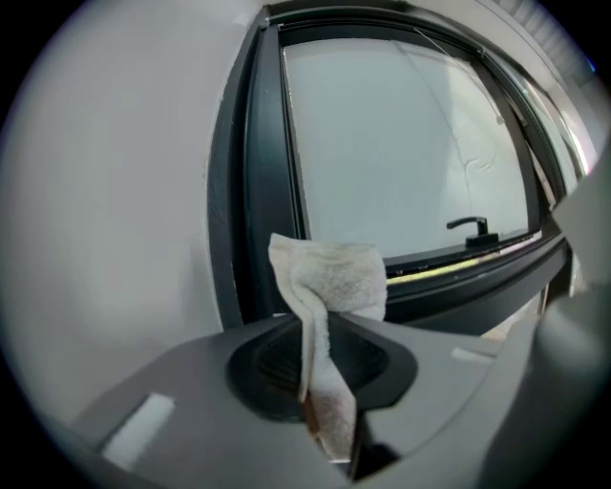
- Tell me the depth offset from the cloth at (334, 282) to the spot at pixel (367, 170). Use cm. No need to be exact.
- The gap is 13cm.
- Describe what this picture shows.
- A fisheye view shows a gripper holding a pale cloth in front of a dark-framed window with a black handle, beside a plain light wall.
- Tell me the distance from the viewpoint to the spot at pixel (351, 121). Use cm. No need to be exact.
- 23cm.
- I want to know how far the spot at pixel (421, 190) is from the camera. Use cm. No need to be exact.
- 22cm.
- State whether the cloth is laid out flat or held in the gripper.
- Held in the gripper
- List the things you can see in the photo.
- A pale cloth, a gripper, a dark-framed window with a black handle, and a light wall.
